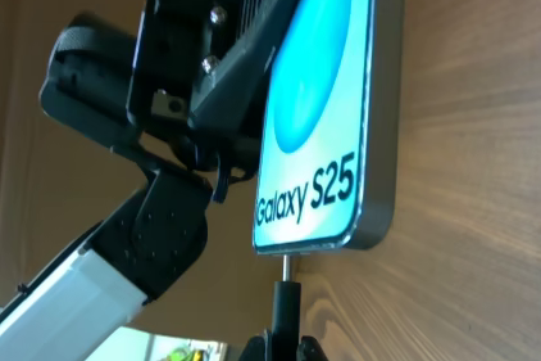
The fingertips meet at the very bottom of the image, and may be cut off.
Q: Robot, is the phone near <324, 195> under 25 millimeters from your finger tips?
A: No.
